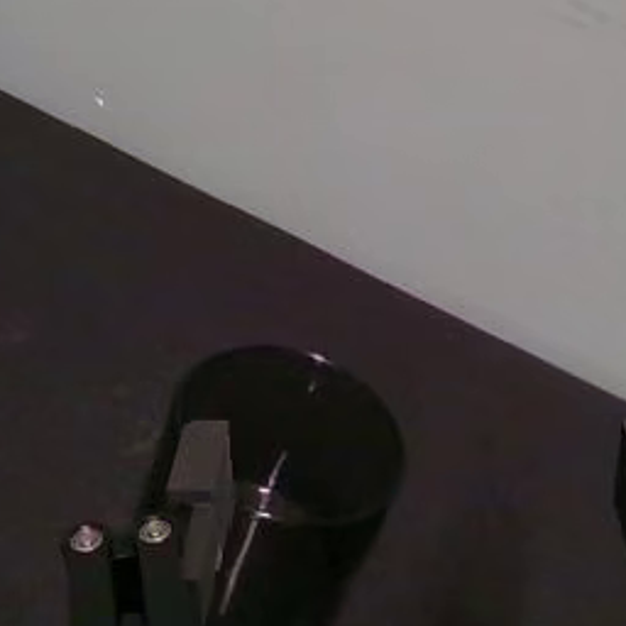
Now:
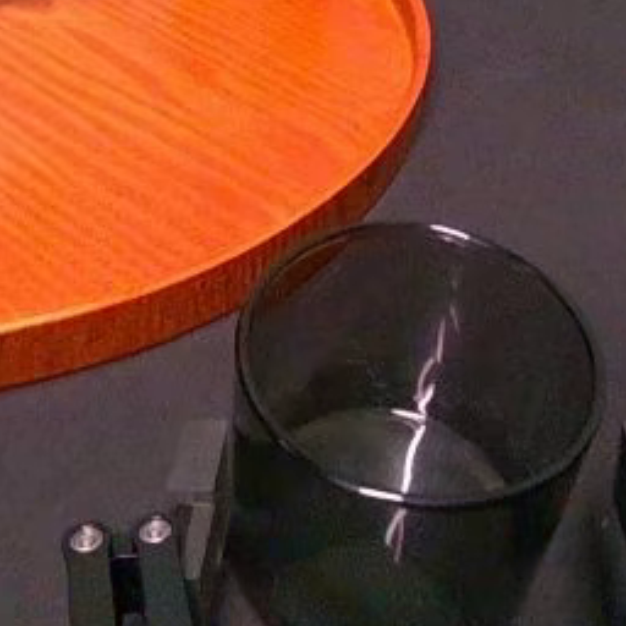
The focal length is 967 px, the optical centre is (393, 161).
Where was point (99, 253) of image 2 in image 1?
out of view
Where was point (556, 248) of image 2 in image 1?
out of view
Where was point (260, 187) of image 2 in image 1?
out of view
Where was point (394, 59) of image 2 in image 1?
out of view
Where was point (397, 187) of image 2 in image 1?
out of view
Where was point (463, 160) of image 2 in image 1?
out of view
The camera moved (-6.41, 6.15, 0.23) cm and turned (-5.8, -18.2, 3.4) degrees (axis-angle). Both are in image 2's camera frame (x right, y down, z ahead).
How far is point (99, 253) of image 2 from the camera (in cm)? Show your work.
Match in image 1: out of view, so can't triangulate
Depth ≈ 25.3 cm
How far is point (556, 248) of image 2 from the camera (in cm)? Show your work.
Match in image 1: out of view, so can't triangulate
Depth ≈ 28.3 cm
